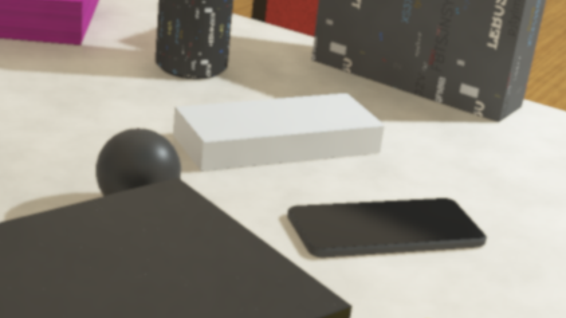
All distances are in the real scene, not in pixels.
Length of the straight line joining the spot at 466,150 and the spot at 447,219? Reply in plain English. The direct distance between the spot at 466,150 and the spot at 447,219 works out to 6.3 inches.
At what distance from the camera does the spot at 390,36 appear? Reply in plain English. In camera coordinates, the spot at 390,36 has a depth of 44.2 inches.
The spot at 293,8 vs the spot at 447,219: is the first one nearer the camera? no
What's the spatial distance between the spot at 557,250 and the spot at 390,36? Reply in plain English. Measured in 3D, the distance from the spot at 557,250 to the spot at 390,36 is 13.6 inches.
